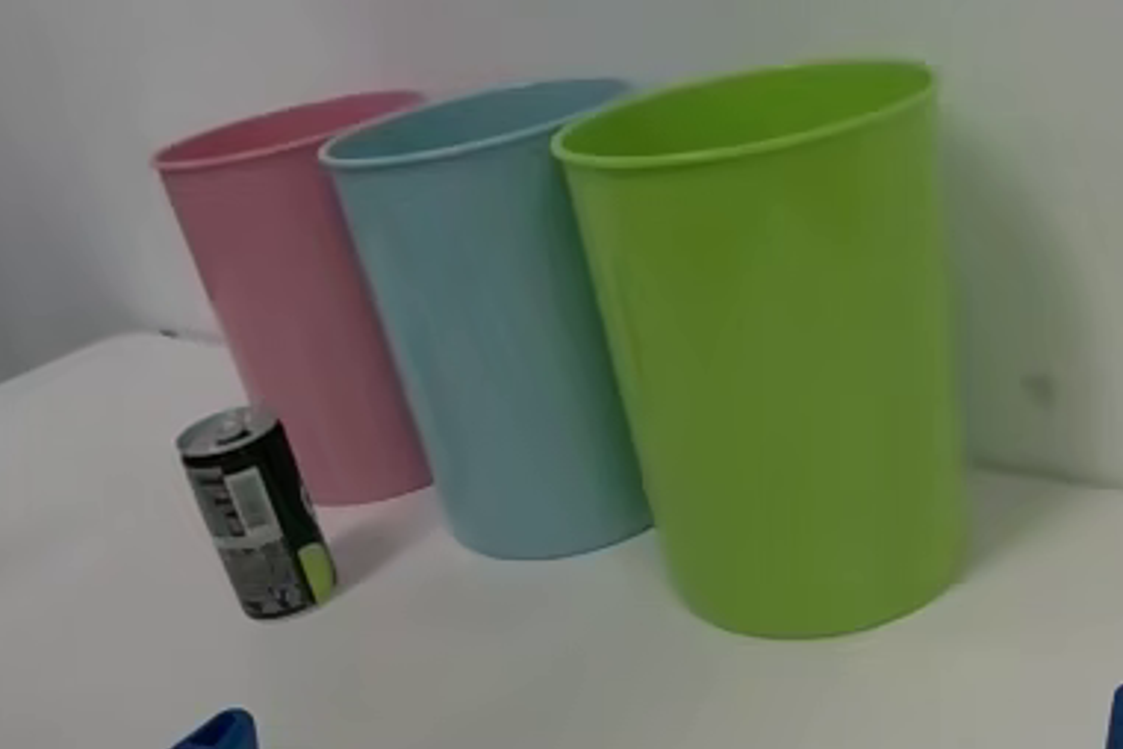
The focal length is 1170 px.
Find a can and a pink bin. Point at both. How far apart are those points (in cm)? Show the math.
Can: pixel (254, 514), depth ≈ 58.3 cm
Pink bin: pixel (293, 293), depth ≈ 66.6 cm
Difference across the image ≈ 12.0 cm
Depth difference = 66.6 - 58.3 = 8.3 cm
Straight-line distance = sqrt(difference across the image^2 + depth difference^2) = sqrt(12.0^2 + 8.3^2) = 14.6 cm
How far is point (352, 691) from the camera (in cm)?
54.2
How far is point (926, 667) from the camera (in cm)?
48.2
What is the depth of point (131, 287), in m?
1.10
